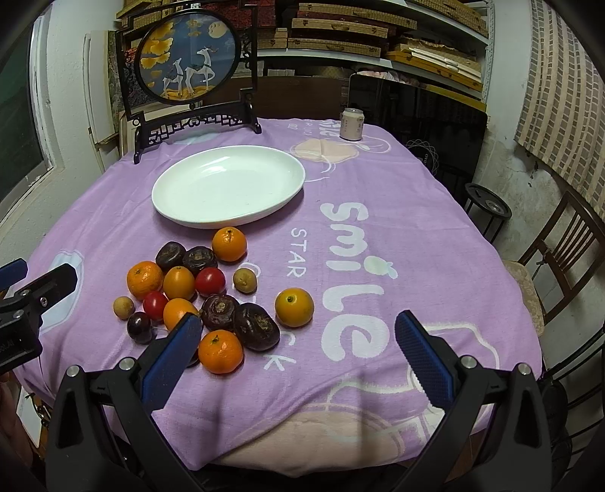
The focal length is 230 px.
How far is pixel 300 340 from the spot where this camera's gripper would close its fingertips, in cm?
8.5

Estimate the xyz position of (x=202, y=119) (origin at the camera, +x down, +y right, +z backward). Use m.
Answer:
(-0.387, -0.295, -0.583)

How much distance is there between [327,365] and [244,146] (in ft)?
1.40

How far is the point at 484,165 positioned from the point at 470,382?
1.78 meters

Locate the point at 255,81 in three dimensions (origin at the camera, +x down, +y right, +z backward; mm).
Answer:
(-501, -134, -562)

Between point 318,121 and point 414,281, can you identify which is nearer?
point 414,281

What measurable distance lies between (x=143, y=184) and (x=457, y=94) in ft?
5.41

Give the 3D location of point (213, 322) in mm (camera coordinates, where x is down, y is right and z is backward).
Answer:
(67, -77, -191)

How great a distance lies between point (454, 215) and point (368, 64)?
1223 millimetres

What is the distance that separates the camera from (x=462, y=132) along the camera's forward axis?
108.2 cm

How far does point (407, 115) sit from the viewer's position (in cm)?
107.6

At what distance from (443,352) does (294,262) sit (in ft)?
0.69

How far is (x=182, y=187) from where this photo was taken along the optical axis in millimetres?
370

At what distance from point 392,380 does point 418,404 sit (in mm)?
34

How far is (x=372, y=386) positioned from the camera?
160mm

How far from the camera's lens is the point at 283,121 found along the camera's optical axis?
72.0 cm

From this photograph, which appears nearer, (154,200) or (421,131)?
(154,200)

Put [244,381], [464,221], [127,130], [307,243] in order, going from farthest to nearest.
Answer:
[127,130] > [464,221] > [307,243] > [244,381]

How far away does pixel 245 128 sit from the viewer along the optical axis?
66.3cm

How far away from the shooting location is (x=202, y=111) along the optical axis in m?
0.56

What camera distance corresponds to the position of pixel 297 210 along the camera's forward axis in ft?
1.13

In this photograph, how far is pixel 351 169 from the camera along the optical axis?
449 millimetres

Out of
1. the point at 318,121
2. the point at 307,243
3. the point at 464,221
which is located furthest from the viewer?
the point at 318,121

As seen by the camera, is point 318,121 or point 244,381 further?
point 318,121

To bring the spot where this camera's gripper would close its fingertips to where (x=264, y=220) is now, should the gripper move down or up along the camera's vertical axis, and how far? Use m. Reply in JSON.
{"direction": "up", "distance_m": 0.075}

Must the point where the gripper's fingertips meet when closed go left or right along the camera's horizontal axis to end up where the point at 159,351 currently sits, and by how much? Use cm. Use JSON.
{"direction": "left", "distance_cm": 5.4}

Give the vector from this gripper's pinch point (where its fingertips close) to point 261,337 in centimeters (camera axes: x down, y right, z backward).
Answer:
(3.6, -3.2, -4.7)
